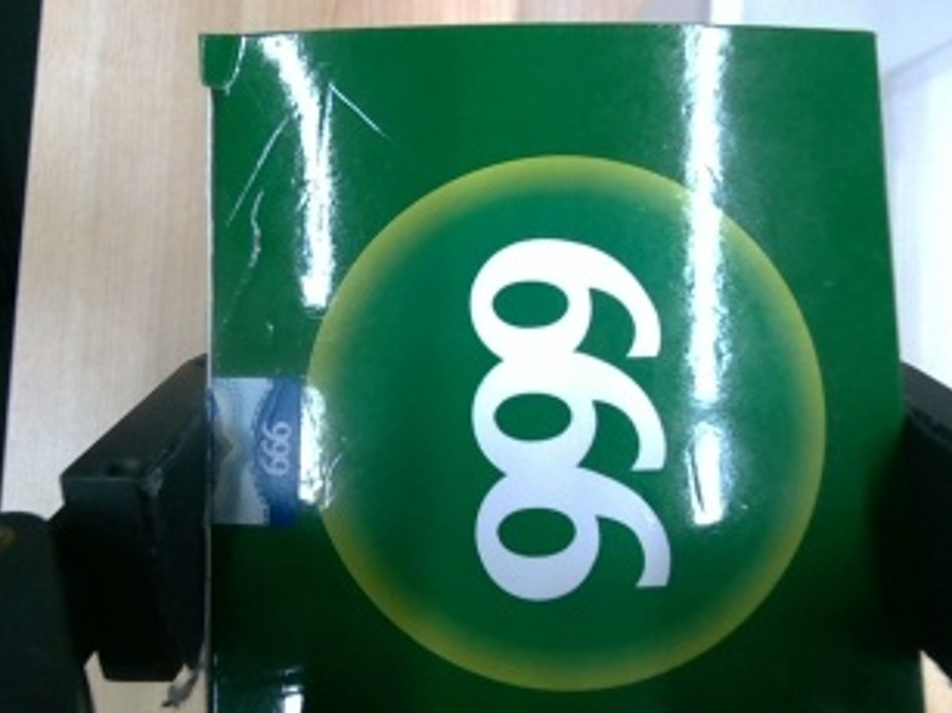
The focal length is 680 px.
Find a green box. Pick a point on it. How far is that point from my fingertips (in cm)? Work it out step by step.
Where the fingertips would meet: at (535, 379), depth ≈ 11.2 cm
Green box: at (553, 348), depth ≈ 7.7 cm
Forward = object depth - fingertip depth = 7.7 - 11.2 = -3.5 cm
Right of the fingertips ≈ -0.1 cm
Down from the fingertips ≈ -0.6 cm
Total distance = √(forward² + right² + down²) = √((-3.5)² + (-0.1)² + (-0.6)²) = 3.6 cm
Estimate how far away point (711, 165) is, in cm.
7.8
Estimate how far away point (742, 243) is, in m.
0.08
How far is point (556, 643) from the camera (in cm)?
7.5
